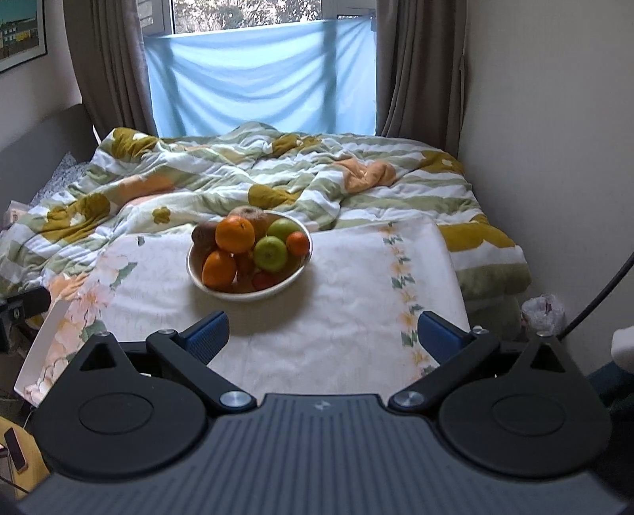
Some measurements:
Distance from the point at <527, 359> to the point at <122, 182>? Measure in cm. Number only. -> 121.9
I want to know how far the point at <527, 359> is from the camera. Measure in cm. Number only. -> 6.4
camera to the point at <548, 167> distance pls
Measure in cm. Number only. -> 67.5
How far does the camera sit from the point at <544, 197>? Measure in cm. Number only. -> 70.9
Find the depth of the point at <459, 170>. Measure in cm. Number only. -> 111.0
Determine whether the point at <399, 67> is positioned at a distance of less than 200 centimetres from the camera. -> yep
